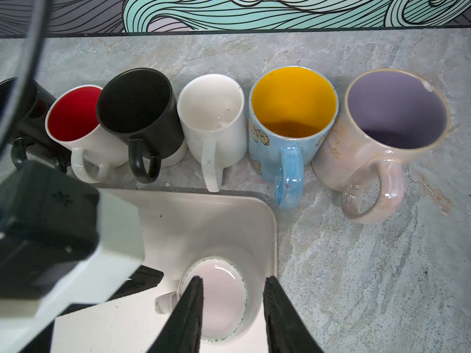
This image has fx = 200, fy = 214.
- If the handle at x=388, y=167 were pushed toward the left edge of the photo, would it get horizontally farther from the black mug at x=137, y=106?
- no
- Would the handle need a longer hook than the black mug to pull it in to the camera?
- no
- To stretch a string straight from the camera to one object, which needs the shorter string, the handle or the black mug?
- the handle
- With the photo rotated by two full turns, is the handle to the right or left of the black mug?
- right
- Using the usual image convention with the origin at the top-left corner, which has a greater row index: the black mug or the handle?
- the handle
